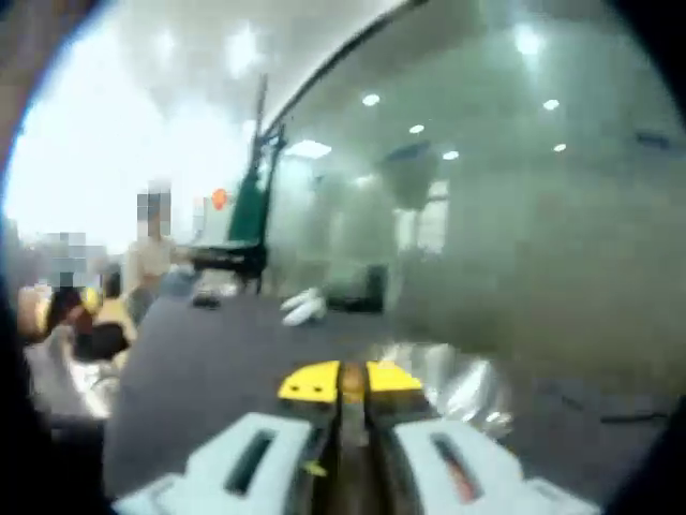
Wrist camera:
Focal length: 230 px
Which one is less deep in the scene, the point at (298, 175) or the point at (447, 130)?
(a) the point at (447, 130)
(b) the point at (298, 175)
(a) the point at (447, 130)

Order the point at (354, 200) and the point at (492, 343) by distance to the camera: which is closest?
(a) the point at (492, 343)
(b) the point at (354, 200)
(a) the point at (492, 343)

Looking at this photo, would you say the point at (492, 378) is nearer to the camera than the point at (322, 354)?
(a) Yes
(b) No
(a) Yes

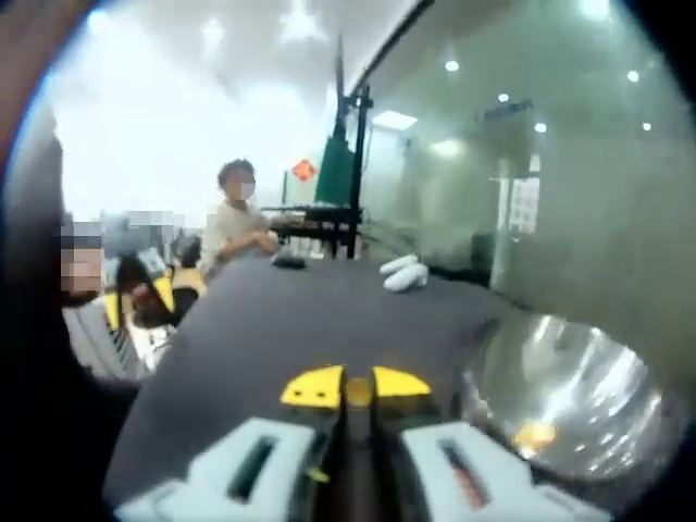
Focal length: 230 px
Which one is less deep in the scene, the point at (320, 452) or the point at (284, 355)?
(a) the point at (284, 355)
(b) the point at (320, 452)
(b) the point at (320, 452)

Order the point at (404, 318) and the point at (307, 90) by distance to the camera: which is closest?
(a) the point at (404, 318)
(b) the point at (307, 90)
(a) the point at (404, 318)

Looking at this photo, would you say the point at (300, 367) is nearer to the camera than the point at (330, 345)?
(a) No
(b) Yes
(b) Yes

